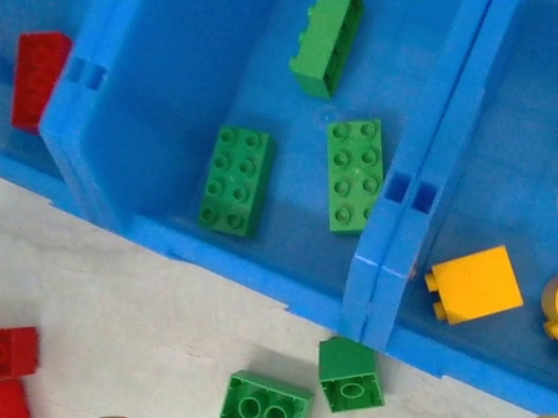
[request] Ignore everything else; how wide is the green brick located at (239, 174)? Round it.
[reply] about 4 cm
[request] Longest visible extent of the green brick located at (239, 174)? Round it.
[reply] about 6 cm
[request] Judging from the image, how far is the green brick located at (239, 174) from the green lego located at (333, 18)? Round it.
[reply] about 10 cm
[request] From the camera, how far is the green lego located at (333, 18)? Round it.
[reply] about 28 cm
